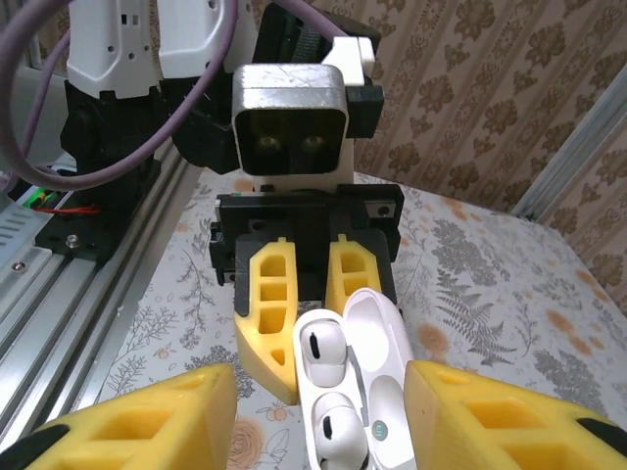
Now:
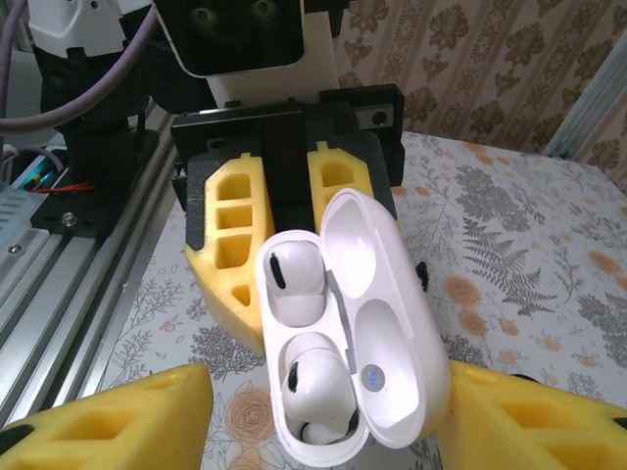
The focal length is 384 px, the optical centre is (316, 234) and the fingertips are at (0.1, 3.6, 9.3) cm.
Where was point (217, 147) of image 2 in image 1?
[258, 228]
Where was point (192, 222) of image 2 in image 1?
[240, 293]
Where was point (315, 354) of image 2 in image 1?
[341, 410]
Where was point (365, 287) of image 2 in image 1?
[379, 365]
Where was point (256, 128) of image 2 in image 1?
[288, 214]
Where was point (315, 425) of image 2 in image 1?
[335, 462]
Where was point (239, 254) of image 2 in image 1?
[275, 322]
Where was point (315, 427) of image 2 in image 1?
[336, 464]
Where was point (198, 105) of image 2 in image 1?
[221, 166]
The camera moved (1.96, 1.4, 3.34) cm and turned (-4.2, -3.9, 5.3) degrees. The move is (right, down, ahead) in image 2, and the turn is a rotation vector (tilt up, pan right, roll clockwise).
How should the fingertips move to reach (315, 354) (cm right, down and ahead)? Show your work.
In image 1: (341, 410)
Lens distortion: small
Corrected for the turn = (341, 410) rotated by (4.2, 3.9, -5.3) degrees = (381, 374)
Disparity in x = 381 − 315 = 66 px
Pixels from centre = 381 − 316 = 65 px
Depth = (focal length × move right − pixels from centre × move ahead) / disparity = (384 × 1.96 − 65 × 3.34) / 66 = (752.64 − 217.1) / 66 = 535.54 / 66 = 8.1 cm
Right of the camera = (x − centre x) × depth / focal length = (315 − 316) × 8.1 / 384 = 0.0 cm
Down from the camera = (y − centre y) × depth / focal length = (354 − 234) × 8.1 / 384 = 2.5 cm
From the fingertips = (right, down, depth) − fingertips = (0.0, 2.5, 8.1) − (0.1, 3.6, 9.3) = (-0.1, -1.1, -1.2) cm
Would closing now pinch that exact spot? maybe
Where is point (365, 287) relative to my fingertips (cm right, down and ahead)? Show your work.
In image 1: (379, 365)
Lens distortion: small
Corrected for the turn = (379, 365) rotated by (4.2, 3.9, -5.3) degrees = (415, 328)
Disparity in x = 415 − 365 = 50 px
Pixels from centre = 415 − 316 = 99 px
Depth = (focal length × move right − pixels from centre × move ahead) / disparity = (384 × 1.96 − 99 × 3.34) / 50 = (752.64 − 330.66) / 50 = 421.98 / 50 = 8.4 cm
Right of the camera = (x − centre x) × depth / focal length = (365 − 316) × 8.4 / 384 = 1.1 cm
Down from the camera = (y − centre y) × depth / focal length = (287 − 234) × 8.4 / 384 = 1.2 cm
From the fingertips = (right, down, depth) − fingertips = (1.1, 1.2, 8.4) − (0.1, 3.6, 9.3) = (1.0, -2.4, -0.9) cm
Would closing now pinch that exact spot? no
